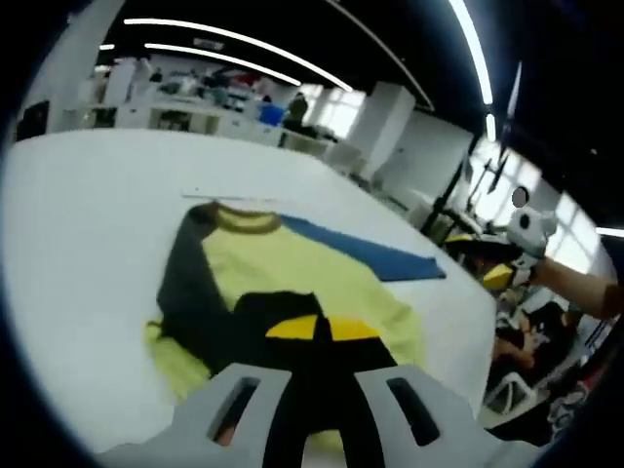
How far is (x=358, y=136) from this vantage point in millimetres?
4118

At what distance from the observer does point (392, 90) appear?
11.483 feet

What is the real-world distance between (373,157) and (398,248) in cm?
389.4

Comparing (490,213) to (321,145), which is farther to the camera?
(490,213)

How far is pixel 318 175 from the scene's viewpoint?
806mm

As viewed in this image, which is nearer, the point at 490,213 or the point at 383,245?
the point at 383,245

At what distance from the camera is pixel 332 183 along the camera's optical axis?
0.793 meters

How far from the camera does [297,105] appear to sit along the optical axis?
3.902 m

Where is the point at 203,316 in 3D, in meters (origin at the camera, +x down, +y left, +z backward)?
(0.074, 0.100, -0.145)

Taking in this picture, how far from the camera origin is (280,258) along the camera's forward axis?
0.282 metres

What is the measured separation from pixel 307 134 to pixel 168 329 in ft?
9.348

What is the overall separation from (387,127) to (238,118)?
10.035 ft

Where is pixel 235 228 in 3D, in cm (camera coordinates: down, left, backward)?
(-0.1, 13.0, -29.8)

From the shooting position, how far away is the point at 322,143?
103.19 inches

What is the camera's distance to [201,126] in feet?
11.267

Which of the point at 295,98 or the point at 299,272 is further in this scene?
the point at 295,98

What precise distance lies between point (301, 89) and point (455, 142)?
4905 mm

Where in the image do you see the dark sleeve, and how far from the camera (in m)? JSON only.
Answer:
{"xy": [190, 292], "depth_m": 0.162}
